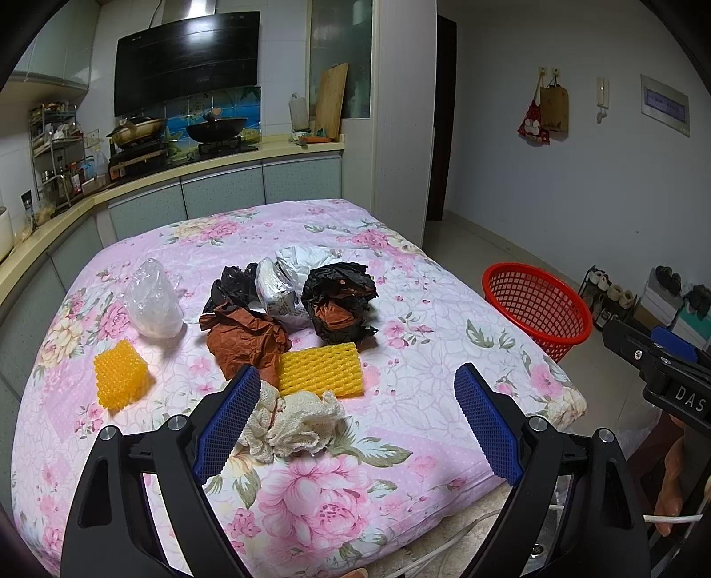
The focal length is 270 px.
Looking at this photo, is the spot at pixel 213,463 or the spot at pixel 305,175 farther from where the picture was taken?
The spot at pixel 305,175.
Camera-to-spot at pixel 202,499 range?
4.3cm.
How far is the spot at pixel 246,110 from where the picture was taken?
127.0cm.
What is the distance between the spot at pixel 213,463 and the spot at pixel 157,161, measured point to point?
138.6cm.
